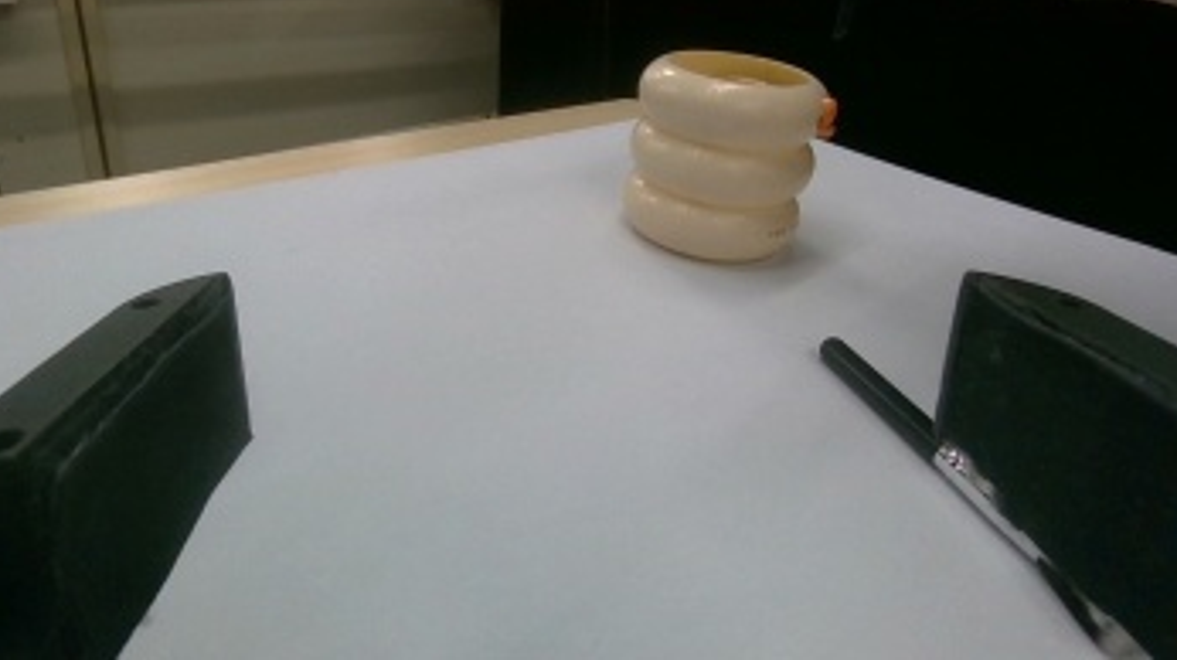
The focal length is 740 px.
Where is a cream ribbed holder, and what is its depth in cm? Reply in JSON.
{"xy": [736, 107], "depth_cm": 36.7}
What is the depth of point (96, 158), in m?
1.400
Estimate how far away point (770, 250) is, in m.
0.406
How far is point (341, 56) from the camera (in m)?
1.675
